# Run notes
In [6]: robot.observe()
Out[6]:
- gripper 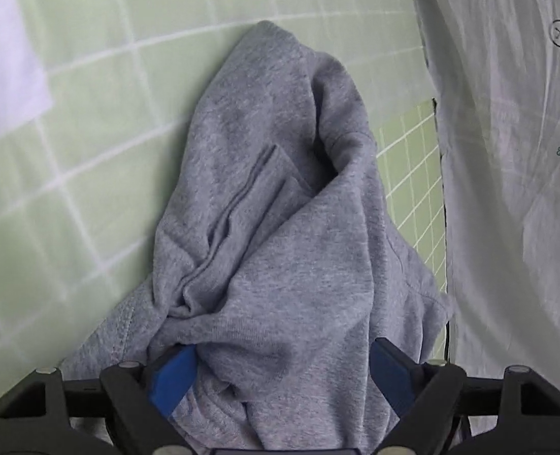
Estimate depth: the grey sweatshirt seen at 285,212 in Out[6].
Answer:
About 17.2cm
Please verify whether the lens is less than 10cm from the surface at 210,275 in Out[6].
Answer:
No
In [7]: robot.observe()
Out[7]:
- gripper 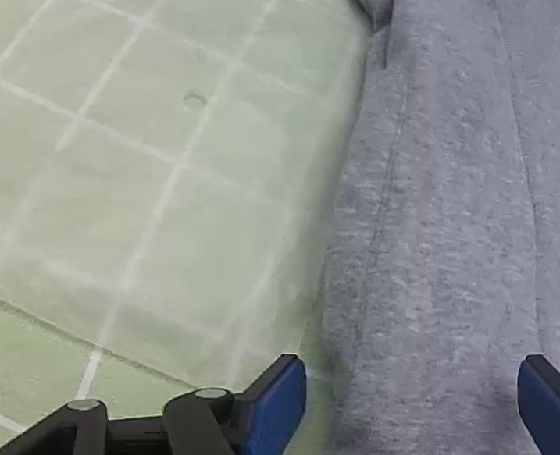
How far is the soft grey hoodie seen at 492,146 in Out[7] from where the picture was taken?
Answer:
About 17.7cm
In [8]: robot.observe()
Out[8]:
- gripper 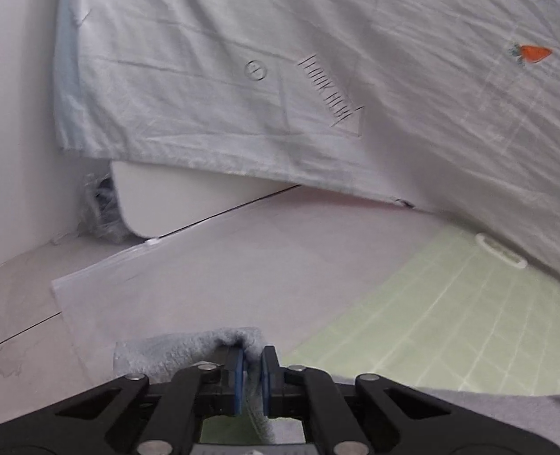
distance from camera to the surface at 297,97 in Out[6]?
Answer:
About 17.3cm
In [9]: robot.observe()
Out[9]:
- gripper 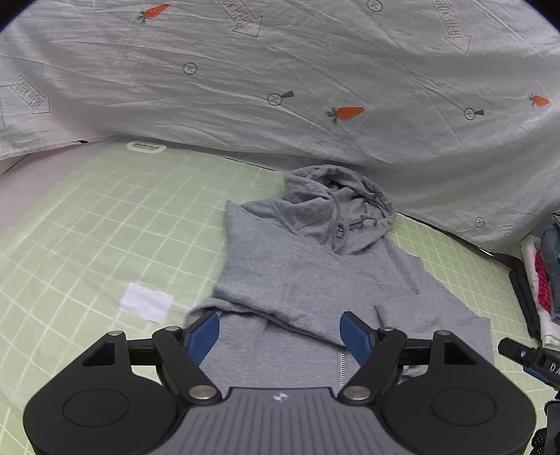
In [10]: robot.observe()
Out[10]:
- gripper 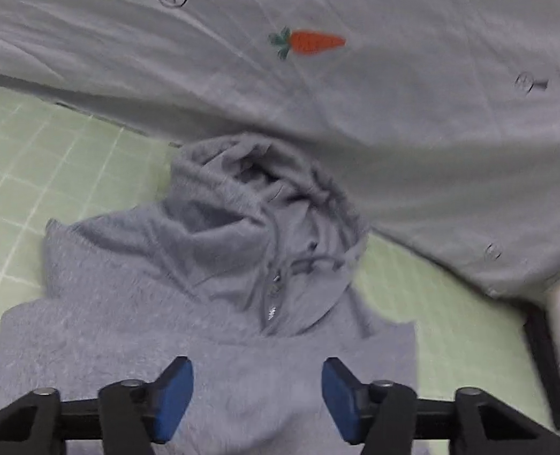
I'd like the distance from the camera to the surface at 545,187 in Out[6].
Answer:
About 34.8cm
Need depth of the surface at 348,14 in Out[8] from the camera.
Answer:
About 40.9cm
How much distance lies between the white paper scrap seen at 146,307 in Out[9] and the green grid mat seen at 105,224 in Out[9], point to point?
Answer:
About 16.2cm
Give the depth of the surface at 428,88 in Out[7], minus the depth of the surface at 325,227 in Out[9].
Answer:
-22.2cm
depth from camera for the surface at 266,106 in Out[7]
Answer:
About 20.0cm
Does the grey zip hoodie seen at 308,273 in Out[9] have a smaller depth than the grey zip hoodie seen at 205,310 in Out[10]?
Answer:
No
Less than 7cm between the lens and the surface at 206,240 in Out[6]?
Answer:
No
